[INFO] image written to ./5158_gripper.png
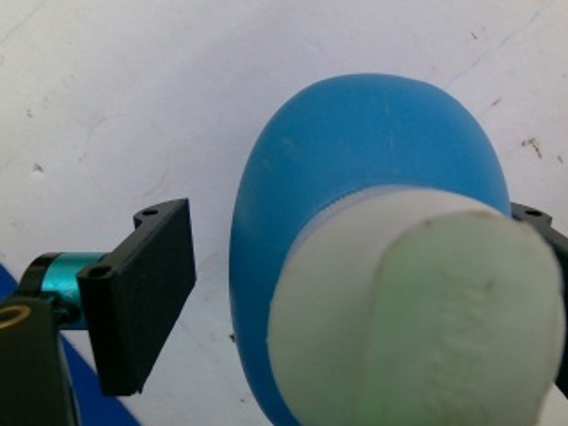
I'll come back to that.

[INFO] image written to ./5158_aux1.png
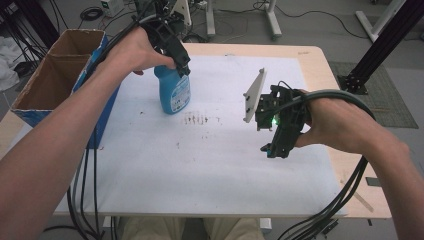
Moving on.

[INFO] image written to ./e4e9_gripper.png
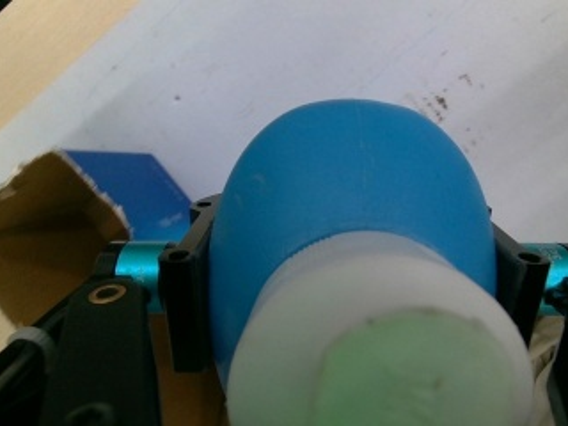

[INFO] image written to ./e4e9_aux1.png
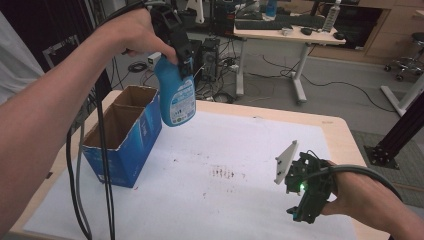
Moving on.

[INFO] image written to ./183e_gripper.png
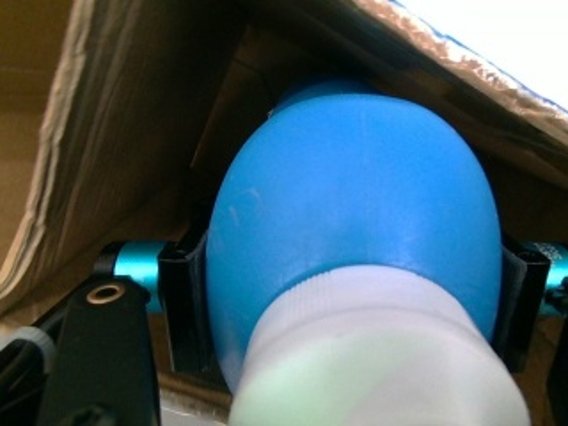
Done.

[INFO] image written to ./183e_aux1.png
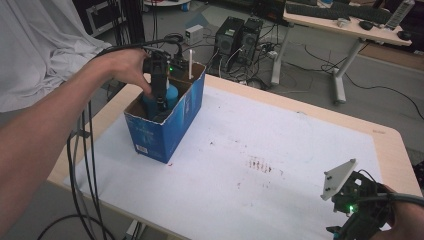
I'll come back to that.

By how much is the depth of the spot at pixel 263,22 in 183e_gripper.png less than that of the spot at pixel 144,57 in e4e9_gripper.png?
175 millimetres.

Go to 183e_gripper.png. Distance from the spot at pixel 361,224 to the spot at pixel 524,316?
Approx. 45 millimetres.

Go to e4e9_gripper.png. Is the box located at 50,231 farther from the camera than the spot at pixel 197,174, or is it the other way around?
The spot at pixel 197,174.

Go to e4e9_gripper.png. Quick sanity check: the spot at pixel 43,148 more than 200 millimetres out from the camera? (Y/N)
Y.

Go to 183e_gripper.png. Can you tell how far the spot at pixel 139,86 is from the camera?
Approx. 107 millimetres.

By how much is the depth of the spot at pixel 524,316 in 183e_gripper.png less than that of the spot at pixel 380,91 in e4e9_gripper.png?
304 millimetres.

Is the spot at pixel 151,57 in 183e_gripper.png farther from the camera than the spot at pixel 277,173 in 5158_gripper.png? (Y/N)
Y.

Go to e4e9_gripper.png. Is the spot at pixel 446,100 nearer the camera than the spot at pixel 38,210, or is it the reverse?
The spot at pixel 38,210.

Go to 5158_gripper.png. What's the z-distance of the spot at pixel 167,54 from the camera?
Approx. 221 millimetres.

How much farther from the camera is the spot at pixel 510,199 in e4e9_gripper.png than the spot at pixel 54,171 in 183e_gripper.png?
318 millimetres.

